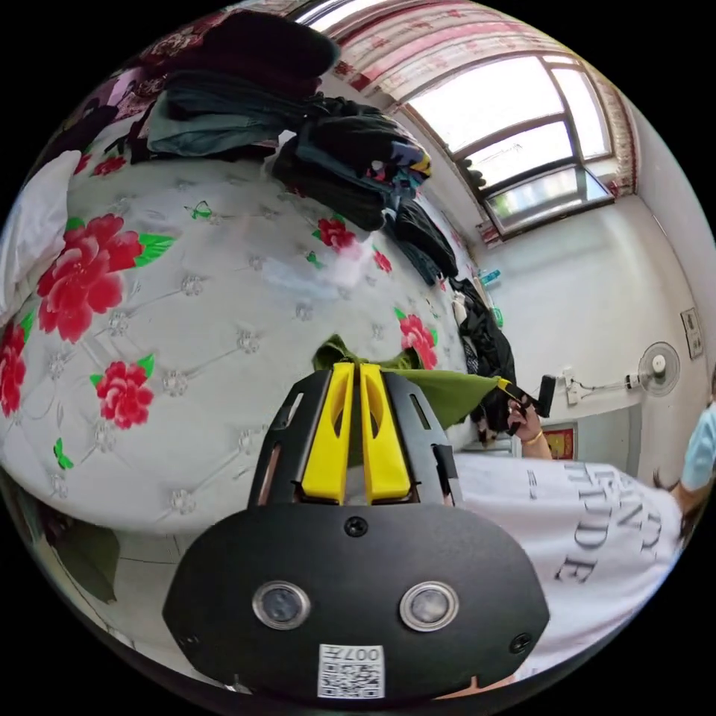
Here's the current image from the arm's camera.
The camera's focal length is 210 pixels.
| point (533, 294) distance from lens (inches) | 67.2 |
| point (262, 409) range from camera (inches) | 11.2 |
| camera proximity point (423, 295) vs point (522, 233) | point (423, 295) |
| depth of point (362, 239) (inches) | 22.7 |
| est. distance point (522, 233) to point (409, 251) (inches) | 72.9 |
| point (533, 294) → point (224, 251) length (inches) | 101.0 |
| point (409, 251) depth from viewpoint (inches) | 29.4 |
